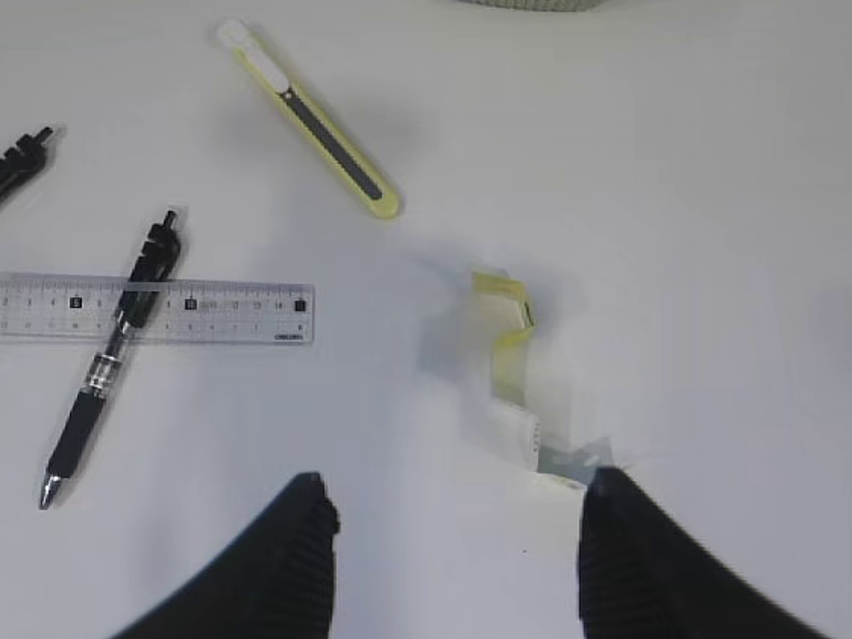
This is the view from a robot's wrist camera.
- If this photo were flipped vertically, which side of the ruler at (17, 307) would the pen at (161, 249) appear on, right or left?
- right
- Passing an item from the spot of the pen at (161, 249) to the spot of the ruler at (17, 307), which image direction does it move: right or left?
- left
